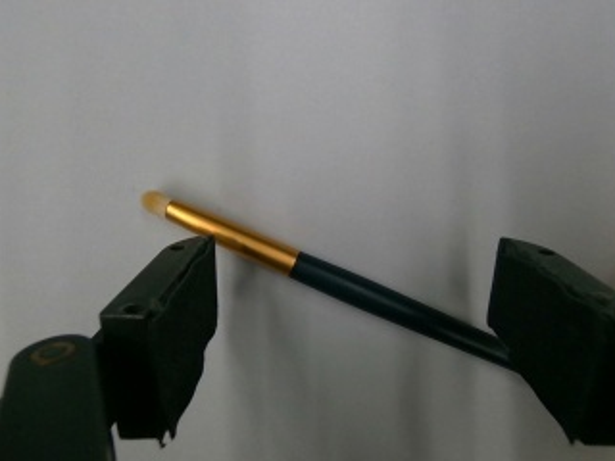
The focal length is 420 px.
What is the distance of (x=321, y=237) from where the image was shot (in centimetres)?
11.3

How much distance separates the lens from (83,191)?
0.369 ft

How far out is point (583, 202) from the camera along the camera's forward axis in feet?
0.370

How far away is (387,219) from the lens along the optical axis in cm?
11.3

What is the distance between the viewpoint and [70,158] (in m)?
0.113

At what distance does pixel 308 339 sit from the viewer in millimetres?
112

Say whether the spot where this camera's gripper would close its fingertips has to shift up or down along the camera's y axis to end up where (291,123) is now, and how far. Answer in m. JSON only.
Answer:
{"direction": "up", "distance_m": 0.035}

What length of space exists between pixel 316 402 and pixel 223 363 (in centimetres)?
2.7

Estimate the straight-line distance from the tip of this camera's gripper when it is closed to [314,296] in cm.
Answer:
1.4

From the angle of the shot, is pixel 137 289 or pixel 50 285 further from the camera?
pixel 50 285

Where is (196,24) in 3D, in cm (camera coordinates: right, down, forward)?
(-3.0, -5.6, 11.3)

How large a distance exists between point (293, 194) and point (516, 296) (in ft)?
0.194

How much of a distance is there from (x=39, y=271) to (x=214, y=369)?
0.054 m

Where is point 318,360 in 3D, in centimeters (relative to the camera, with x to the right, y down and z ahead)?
(0.3, 3.5, 11.2)

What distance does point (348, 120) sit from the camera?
113 mm

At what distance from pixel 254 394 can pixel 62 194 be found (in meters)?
0.075

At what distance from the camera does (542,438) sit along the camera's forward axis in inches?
4.42

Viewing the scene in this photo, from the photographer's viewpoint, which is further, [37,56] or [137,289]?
[37,56]

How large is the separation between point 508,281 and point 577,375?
0.074ft

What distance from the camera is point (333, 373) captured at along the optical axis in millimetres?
112

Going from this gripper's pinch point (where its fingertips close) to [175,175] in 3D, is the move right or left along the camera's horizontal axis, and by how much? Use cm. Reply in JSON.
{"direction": "left", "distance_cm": 4.6}

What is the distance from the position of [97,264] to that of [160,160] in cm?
3.3

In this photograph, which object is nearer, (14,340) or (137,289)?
(137,289)

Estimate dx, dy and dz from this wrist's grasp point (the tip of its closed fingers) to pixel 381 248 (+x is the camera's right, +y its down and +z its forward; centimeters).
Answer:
(1.0, -0.2, 0.0)

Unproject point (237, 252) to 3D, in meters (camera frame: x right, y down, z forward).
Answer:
(-0.018, 0.006, 0.111)
